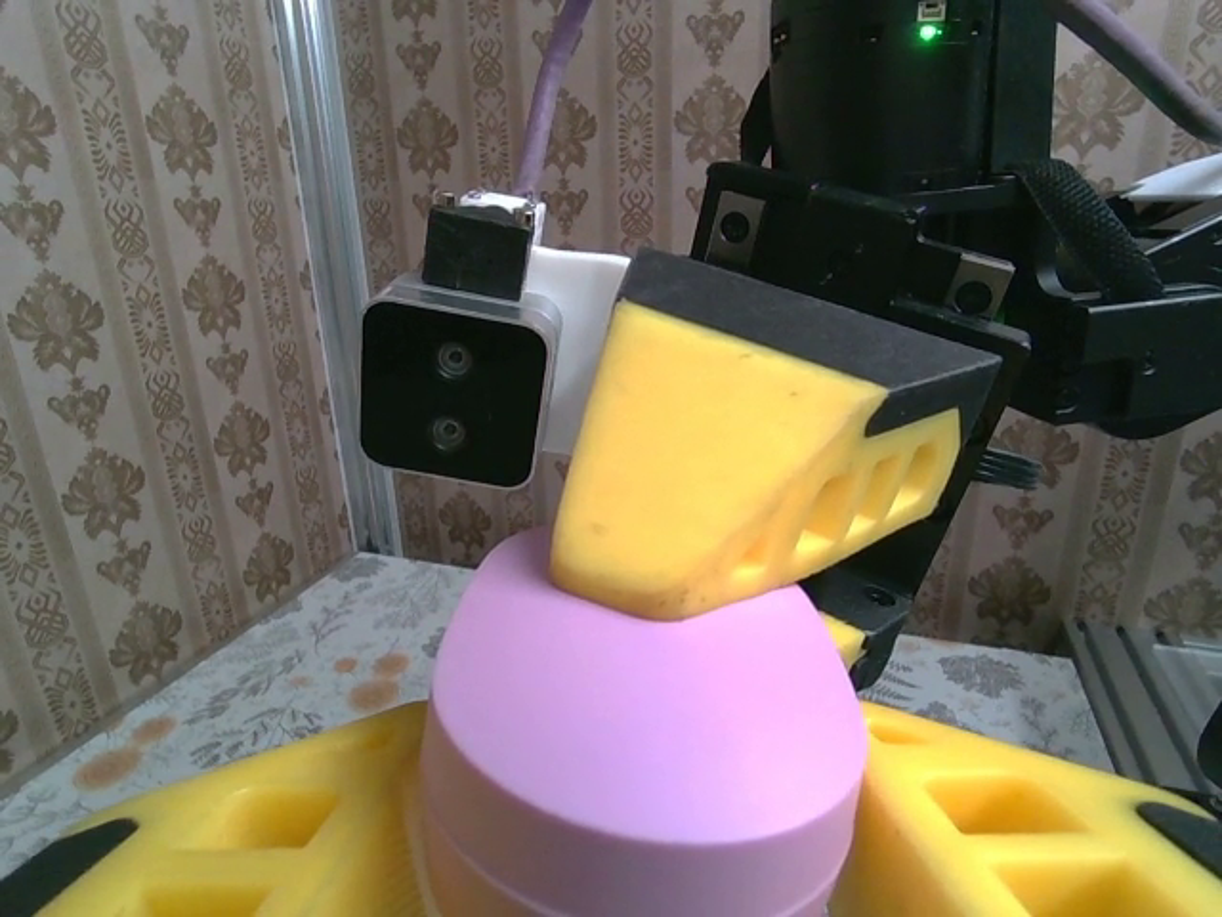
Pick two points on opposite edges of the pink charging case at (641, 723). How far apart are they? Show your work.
Real span ≈ 3.8 cm
Endpoints: (428, 723), (863, 723)
Span in pixels = 863 - 428 = 435 px
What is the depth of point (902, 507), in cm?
10.3
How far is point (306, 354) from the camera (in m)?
0.780
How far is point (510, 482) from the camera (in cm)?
17.5
